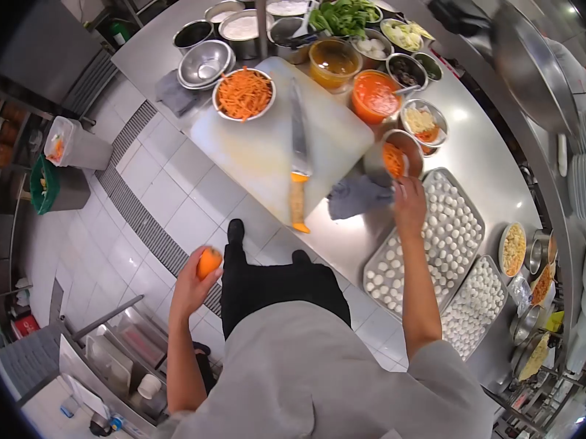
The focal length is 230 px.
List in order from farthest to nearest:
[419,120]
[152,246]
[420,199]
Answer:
[152,246], [419,120], [420,199]

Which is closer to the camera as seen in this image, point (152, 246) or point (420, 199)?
point (420, 199)

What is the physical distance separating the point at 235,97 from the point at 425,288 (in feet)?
1.971

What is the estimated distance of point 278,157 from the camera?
1.767ft

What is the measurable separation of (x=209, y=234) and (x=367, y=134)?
1.159m

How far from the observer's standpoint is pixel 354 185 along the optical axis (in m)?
0.539

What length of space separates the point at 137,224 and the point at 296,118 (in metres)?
1.376

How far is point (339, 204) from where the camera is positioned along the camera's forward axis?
1.831 ft

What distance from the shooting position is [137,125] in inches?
50.72

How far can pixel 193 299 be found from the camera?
14.95 inches

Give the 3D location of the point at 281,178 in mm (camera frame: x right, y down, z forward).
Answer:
(-29, -98, 540)

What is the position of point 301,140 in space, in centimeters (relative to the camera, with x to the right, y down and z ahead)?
(1.9, -19.5, 53.7)

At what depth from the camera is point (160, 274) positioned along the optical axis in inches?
51.51

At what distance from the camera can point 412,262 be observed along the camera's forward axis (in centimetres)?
42.9

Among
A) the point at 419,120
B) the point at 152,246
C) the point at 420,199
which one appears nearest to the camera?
the point at 420,199

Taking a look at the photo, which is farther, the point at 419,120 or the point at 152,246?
the point at 152,246

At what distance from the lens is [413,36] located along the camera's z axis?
470 millimetres

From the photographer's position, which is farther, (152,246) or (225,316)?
(152,246)

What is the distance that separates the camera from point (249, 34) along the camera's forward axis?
1.631ft

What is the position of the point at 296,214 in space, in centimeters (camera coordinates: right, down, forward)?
(0.8, -1.1, 52.4)

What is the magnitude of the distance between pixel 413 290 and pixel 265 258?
1043 mm

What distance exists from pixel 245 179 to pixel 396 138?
405 mm

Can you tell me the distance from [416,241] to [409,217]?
56 millimetres
